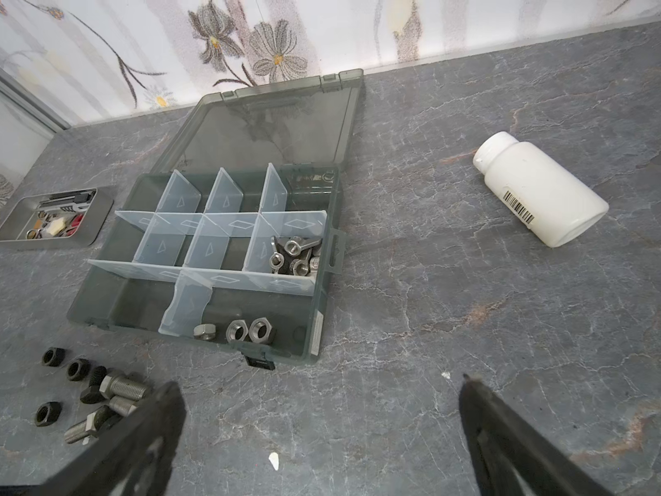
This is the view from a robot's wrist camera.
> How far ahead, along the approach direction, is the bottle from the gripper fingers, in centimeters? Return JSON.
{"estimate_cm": 16.7}
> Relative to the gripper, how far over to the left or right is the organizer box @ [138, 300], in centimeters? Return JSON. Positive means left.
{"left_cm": 23.5}
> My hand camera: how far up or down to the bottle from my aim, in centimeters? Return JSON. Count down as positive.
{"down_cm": -1.6}
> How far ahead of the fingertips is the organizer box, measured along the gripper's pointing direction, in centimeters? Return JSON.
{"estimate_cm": 22.7}
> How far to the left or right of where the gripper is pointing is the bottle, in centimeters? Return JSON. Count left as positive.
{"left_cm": -18.7}
